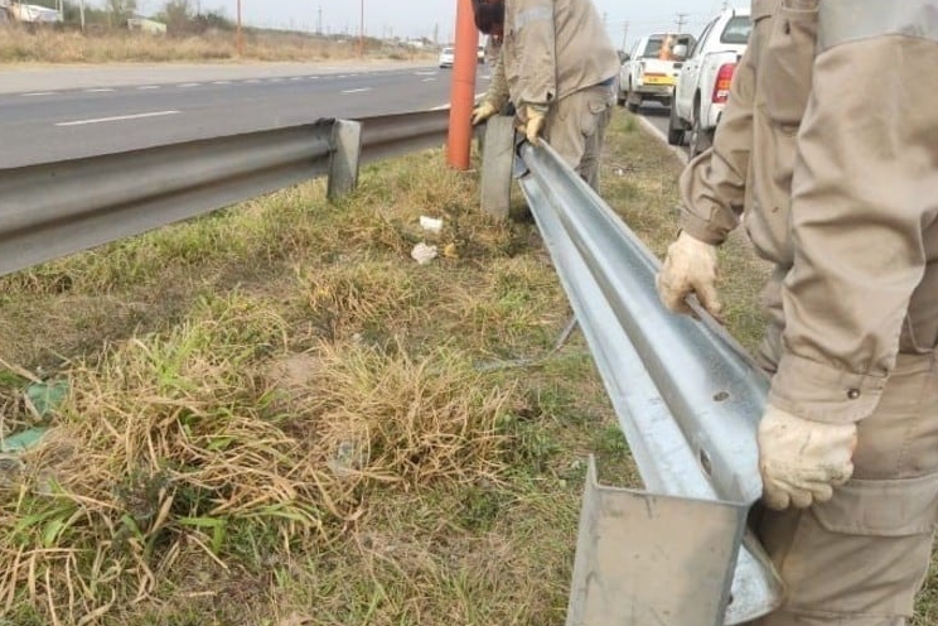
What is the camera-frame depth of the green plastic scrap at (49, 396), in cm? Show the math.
Edges: (24, 395), (66, 395)
Actual size across the line of sight ≈ 14.7 cm
Apparent size = 66 - 24 = 42 px
Focal length ≈ 770 px
Distance = focal length · actual size / apparent size = 770 · 14.7 / 42 = 269.5 cm
